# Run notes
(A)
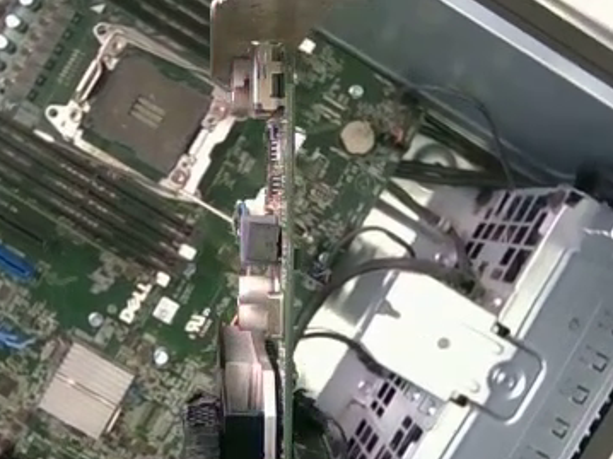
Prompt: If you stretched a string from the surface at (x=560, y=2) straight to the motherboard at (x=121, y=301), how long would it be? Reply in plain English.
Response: Somewhere around 33.1 cm.

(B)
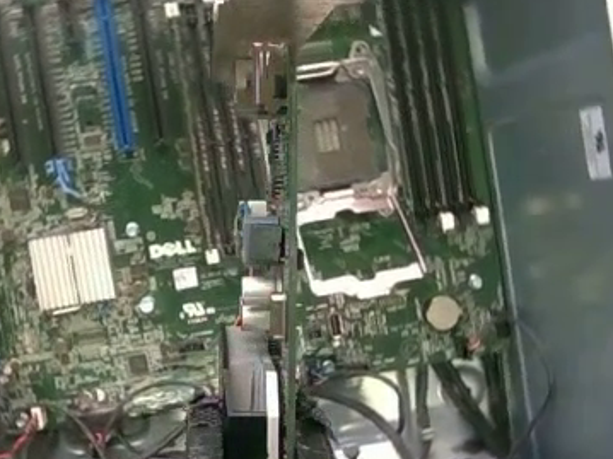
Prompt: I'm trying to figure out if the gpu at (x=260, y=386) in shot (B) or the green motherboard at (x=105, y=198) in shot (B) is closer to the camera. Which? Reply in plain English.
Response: The gpu is nearer the lens.

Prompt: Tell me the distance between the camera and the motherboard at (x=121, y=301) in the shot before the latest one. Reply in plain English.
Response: 38.7 cm.

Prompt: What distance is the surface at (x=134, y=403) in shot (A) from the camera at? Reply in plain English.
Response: Looks like 39.0 cm.

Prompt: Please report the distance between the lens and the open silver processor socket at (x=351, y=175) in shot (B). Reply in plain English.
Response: About 39.8 cm from the camera.

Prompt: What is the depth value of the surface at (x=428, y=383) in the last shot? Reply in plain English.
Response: It's roughly 42.9 cm from the lens.

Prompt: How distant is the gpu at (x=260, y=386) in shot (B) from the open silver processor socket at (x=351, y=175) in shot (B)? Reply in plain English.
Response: It comes to 26.9 cm.

